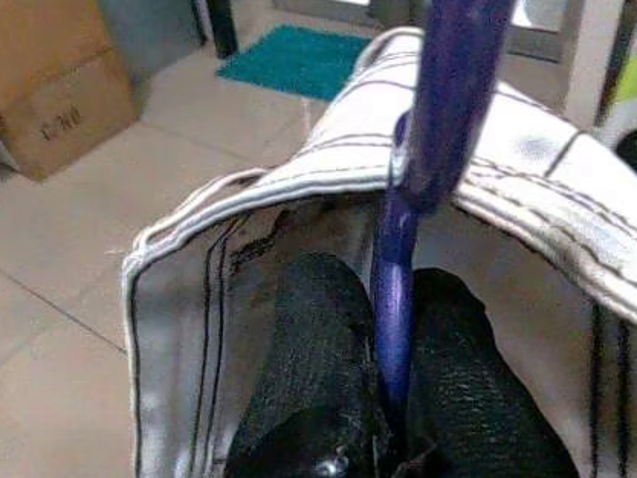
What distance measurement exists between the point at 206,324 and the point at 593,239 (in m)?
0.075

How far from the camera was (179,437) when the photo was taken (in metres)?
0.136

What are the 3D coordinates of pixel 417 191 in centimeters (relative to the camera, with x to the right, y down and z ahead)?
(1.1, -0.5, 7.0)

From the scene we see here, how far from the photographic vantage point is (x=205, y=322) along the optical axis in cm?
12.4

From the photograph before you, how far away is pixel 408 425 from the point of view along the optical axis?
66 millimetres

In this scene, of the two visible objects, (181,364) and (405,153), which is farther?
(181,364)

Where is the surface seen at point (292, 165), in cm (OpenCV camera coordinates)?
(-0.4, -1.2, 9.9)

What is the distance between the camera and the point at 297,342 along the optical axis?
2.79 inches

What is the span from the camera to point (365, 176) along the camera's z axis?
89mm

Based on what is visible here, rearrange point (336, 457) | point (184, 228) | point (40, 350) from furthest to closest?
point (40, 350) > point (184, 228) > point (336, 457)

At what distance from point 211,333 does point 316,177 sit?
0.049 m

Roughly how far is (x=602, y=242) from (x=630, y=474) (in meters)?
0.051

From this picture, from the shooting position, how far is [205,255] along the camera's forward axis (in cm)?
11.8

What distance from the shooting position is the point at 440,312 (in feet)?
0.248

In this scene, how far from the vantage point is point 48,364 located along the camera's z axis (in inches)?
40.34

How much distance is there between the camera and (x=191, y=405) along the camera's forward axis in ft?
0.434

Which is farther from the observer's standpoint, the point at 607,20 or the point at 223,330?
the point at 607,20

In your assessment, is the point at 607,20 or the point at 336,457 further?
the point at 607,20

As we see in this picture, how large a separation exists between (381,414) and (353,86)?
8.4cm

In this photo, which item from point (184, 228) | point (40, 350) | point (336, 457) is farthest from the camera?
point (40, 350)

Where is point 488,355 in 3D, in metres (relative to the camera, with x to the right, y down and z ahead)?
(0.019, 0.013, 0.070)

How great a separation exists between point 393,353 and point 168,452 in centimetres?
8.5
